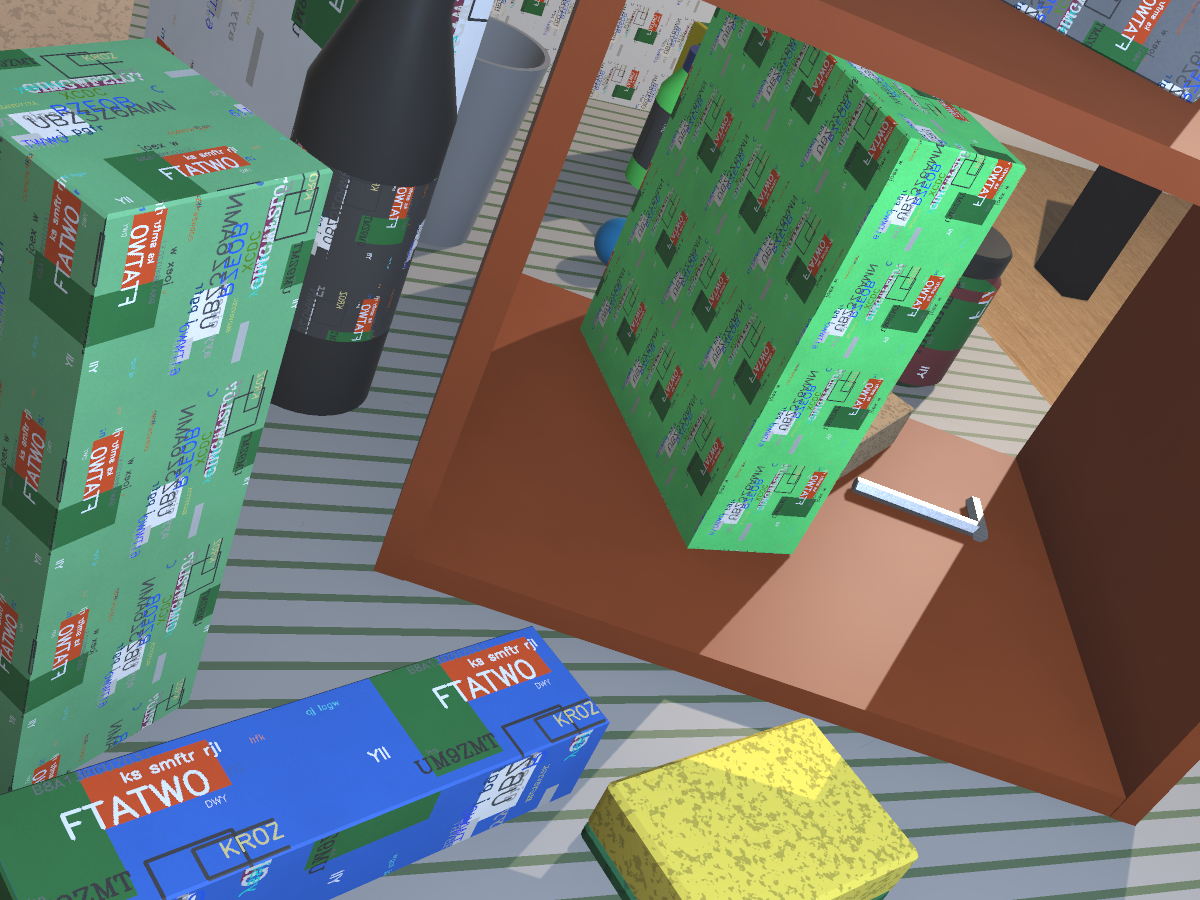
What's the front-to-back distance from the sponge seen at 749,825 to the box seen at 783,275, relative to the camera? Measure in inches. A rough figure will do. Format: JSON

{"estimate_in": 3}

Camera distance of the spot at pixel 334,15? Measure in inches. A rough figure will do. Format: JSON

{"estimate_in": 23}

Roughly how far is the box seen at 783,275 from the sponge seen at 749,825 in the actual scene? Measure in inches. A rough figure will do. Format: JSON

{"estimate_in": 8}

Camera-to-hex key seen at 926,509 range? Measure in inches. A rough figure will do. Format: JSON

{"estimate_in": 26}

